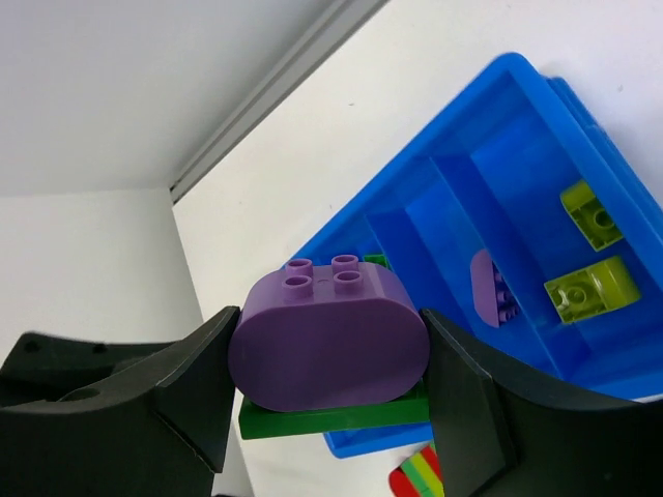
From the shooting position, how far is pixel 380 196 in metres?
0.330

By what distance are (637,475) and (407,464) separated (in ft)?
1.391

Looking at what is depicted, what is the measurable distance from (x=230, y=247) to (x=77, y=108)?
0.283m

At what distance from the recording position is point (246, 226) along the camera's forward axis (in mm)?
621

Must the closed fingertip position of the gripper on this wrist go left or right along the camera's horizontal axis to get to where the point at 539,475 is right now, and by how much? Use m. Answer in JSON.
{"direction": "right", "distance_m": 0.034}

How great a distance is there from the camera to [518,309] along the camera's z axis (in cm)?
32.1

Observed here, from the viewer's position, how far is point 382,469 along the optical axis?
0.496 metres

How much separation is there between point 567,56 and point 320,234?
0.757ft

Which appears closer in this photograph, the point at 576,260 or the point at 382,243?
the point at 576,260

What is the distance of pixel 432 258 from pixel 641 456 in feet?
1.119

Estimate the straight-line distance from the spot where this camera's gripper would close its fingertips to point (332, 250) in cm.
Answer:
27.0

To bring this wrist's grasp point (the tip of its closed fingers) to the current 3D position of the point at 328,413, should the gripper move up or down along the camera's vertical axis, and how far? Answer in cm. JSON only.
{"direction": "down", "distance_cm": 2.8}

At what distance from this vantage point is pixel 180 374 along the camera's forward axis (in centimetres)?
8.3

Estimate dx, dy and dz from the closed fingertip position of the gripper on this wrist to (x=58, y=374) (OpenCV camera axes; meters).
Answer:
(-0.140, 0.040, 0.056)

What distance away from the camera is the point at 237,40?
0.457 metres

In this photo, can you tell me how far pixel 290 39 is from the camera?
475 millimetres

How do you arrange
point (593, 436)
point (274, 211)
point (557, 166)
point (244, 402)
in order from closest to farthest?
point (593, 436) < point (244, 402) < point (557, 166) < point (274, 211)

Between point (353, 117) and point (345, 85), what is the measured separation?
3.5 cm

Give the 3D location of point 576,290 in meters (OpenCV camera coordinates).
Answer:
(0.163, 0.025, 0.278)

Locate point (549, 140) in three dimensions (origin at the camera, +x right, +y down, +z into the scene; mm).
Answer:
(153, -82, 293)

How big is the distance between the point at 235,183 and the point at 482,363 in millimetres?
581

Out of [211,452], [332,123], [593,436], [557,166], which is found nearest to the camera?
[593,436]

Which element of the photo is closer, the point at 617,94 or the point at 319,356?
the point at 319,356

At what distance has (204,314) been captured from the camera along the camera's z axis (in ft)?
2.618

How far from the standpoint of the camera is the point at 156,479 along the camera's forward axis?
0.072 m

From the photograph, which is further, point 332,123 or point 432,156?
point 332,123

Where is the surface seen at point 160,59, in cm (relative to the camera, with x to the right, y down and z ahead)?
(-20.0, -21.7, 45.2)
